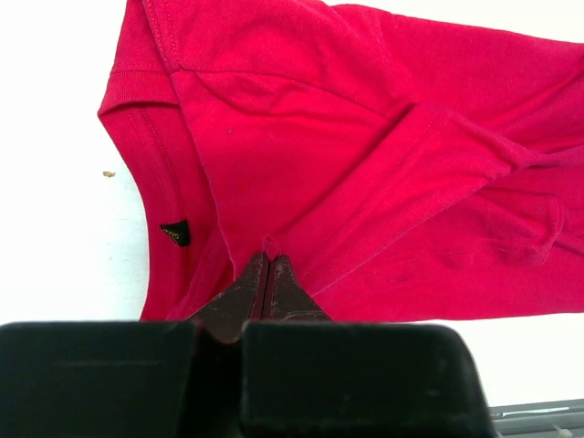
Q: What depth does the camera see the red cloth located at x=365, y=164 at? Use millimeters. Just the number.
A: 210
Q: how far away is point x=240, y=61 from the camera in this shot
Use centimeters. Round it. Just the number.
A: 19
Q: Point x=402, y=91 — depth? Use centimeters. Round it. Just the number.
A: 21
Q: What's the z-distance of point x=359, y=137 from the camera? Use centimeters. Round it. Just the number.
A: 21
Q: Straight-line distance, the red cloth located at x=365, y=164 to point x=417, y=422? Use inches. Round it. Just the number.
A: 8
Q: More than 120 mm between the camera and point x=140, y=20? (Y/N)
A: Y
